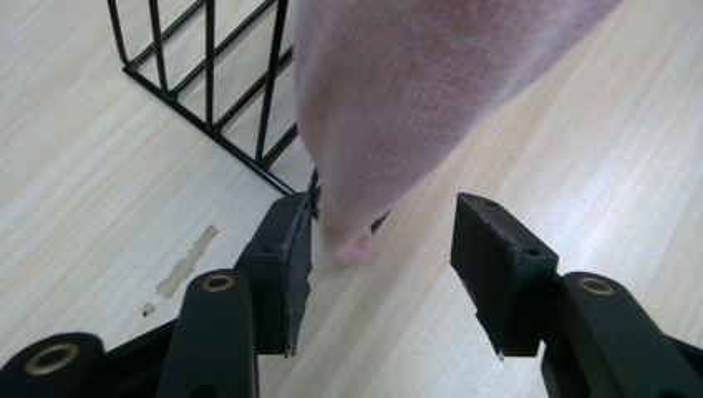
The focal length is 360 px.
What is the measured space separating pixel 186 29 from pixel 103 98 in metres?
0.060

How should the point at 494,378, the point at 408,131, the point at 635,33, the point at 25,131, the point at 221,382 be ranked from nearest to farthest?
the point at 221,382 < the point at 408,131 < the point at 494,378 < the point at 25,131 < the point at 635,33

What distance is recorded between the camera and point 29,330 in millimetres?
162

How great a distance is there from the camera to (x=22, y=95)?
19.4cm

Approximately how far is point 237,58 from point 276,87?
0.029 metres

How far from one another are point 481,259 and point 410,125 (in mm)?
37

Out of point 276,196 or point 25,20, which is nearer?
point 276,196

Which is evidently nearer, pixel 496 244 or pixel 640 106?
pixel 496 244

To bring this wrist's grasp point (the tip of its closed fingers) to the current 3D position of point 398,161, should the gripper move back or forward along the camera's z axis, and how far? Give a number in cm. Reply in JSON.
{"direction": "back", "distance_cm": 2.9}

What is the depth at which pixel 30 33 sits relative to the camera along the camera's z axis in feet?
0.670

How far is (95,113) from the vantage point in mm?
191

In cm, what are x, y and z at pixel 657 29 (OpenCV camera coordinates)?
(17.9, -10.0, 21.0)

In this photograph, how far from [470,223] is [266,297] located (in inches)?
2.13

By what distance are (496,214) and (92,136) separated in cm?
20.2

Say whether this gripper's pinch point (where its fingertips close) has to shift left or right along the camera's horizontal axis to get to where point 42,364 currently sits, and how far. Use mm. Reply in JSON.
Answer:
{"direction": "left", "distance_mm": 54}

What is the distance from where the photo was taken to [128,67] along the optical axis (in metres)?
0.195

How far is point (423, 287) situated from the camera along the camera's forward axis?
17.0cm

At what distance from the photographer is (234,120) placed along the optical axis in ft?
0.625

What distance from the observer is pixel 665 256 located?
17.5 cm

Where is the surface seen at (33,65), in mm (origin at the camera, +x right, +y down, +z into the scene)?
(-177, -74, 199)

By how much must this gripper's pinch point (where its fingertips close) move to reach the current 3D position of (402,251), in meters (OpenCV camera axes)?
(0.015, 0.018, 0.061)

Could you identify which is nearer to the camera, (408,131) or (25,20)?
(408,131)

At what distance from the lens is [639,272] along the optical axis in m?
0.173

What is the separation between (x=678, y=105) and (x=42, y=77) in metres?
0.351

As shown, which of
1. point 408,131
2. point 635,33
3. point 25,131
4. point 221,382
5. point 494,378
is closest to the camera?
point 221,382

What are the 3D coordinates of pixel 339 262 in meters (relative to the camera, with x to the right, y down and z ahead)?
(-0.006, 0.030, 0.172)

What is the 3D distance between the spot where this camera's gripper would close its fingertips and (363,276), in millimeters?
65
